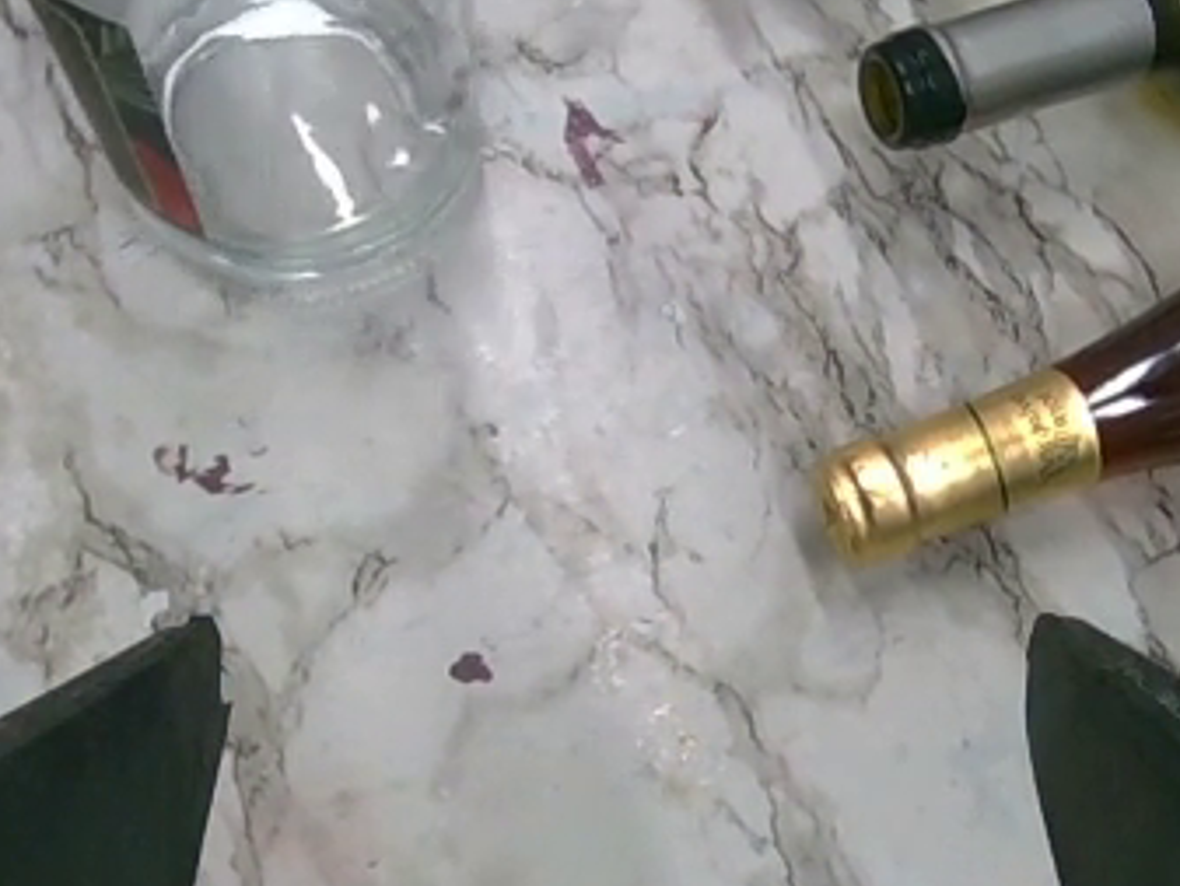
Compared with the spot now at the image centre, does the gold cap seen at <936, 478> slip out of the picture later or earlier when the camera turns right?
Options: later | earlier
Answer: later
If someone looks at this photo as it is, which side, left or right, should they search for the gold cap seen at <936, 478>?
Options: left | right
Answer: right
